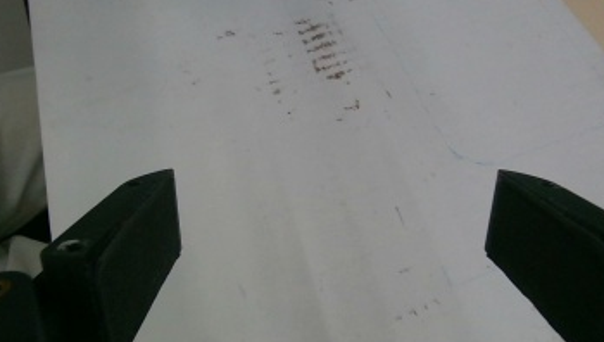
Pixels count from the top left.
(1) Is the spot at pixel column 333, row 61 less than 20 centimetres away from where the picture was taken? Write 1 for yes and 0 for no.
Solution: 0
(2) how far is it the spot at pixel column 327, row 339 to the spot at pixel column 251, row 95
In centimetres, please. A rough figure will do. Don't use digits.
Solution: Nineteen centimetres
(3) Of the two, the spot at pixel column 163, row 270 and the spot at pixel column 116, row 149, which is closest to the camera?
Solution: The spot at pixel column 163, row 270
